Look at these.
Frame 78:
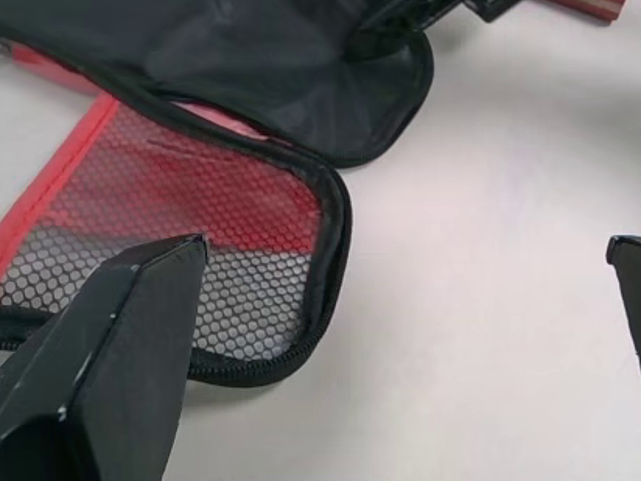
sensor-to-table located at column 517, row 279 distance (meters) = 0.25
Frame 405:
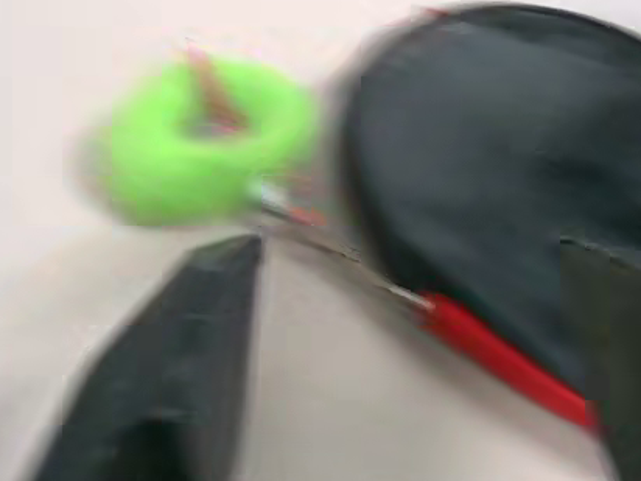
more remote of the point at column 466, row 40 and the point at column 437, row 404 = point at column 466, row 40
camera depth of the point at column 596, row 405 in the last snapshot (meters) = 0.09
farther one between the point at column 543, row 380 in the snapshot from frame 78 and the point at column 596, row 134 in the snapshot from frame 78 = point at column 596, row 134 in the snapshot from frame 78
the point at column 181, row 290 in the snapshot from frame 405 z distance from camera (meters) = 0.08
